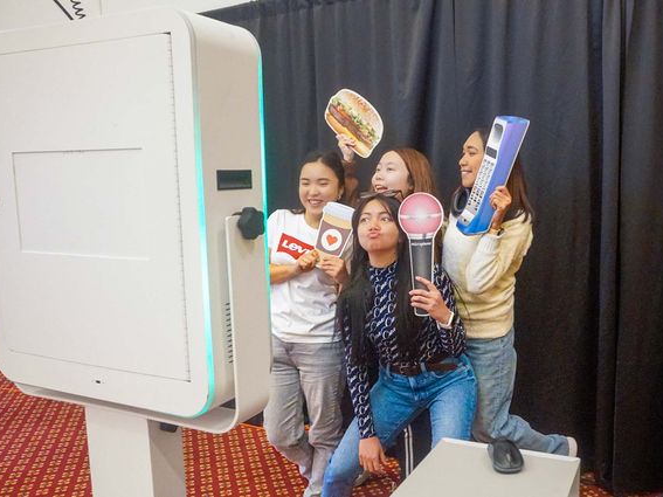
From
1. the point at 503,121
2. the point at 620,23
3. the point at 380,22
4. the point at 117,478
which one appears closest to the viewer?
the point at 117,478

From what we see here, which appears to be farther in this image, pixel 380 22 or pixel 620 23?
pixel 380 22

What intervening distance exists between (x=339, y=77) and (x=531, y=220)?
3.90 ft

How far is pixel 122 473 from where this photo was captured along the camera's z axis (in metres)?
1.10

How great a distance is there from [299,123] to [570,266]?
1.34m

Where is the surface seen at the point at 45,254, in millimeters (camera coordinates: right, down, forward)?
(-453, 9, 1039)

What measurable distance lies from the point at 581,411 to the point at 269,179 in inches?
66.2

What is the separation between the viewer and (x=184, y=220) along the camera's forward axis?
89cm

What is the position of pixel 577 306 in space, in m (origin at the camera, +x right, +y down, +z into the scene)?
(0.91, 0.22, 2.41)

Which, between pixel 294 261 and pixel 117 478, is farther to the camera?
pixel 294 261

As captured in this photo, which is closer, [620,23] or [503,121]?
[503,121]

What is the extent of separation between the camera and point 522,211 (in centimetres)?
200

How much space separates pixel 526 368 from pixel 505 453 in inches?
51.5

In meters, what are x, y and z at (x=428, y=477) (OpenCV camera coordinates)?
(0.19, 0.44, 1.26)

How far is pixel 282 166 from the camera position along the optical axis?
3.05m

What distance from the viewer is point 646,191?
2239 mm

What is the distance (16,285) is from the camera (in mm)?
1087

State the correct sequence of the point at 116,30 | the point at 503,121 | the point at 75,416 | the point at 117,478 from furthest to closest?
1. the point at 75,416
2. the point at 503,121
3. the point at 117,478
4. the point at 116,30

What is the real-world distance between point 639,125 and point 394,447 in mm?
1616

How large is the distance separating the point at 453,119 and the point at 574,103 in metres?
0.46

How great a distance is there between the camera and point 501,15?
2404mm

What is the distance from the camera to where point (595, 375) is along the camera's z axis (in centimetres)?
246

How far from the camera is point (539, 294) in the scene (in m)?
2.46
